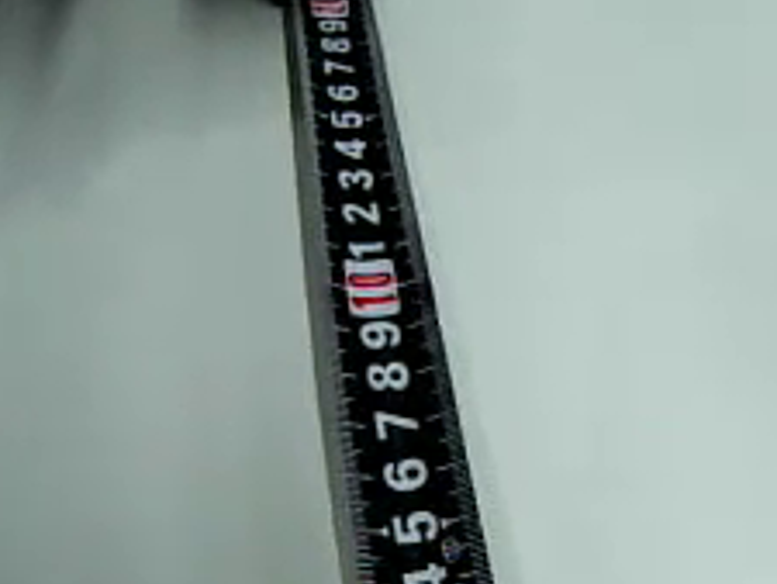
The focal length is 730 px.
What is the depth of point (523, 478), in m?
0.146
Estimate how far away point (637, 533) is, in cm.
14.2
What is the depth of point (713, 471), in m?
0.146
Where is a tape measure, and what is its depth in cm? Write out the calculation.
Location: (409, 523)
Endpoints: (325, 414), (450, 388)
Size in the image = sqrt((450 - 325)^2 + (414 - 388)^2) = 128 px
Physical size ≈ 2.2 cm
Distance = focal length * physical size / size in the image = 730 * 2.2 / 128 = 12.5 cm
